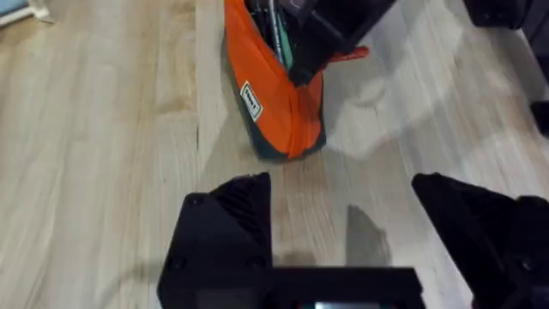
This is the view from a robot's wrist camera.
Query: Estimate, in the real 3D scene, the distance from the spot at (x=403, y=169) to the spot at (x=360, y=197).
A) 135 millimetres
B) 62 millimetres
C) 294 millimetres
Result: B
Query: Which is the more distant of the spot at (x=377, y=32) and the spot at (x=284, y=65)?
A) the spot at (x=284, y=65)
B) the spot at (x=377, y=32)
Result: B
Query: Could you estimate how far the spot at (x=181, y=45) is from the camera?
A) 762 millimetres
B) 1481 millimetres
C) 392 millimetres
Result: C
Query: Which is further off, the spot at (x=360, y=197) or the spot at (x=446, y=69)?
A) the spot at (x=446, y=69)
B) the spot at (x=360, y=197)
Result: A
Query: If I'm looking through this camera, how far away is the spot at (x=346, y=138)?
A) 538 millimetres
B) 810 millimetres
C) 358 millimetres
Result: C
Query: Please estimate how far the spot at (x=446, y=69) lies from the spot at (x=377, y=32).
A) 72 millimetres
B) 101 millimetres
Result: B
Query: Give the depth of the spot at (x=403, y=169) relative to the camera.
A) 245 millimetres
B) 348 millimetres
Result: B
